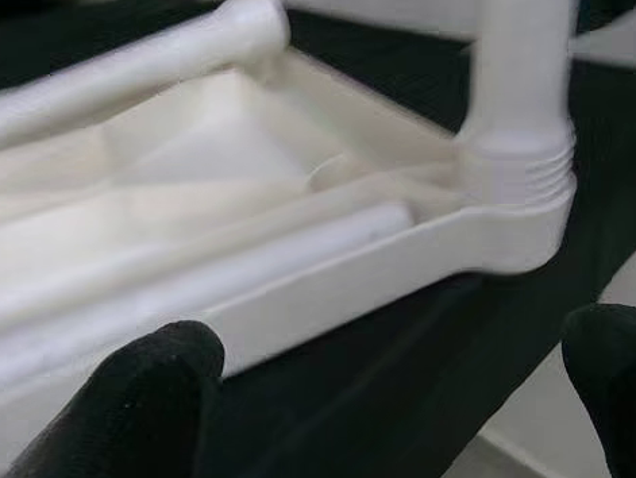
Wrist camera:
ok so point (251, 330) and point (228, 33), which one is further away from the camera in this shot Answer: Point (228, 33).
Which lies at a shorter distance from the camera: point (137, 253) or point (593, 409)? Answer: Point (593, 409).
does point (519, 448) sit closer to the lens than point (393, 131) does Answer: No.
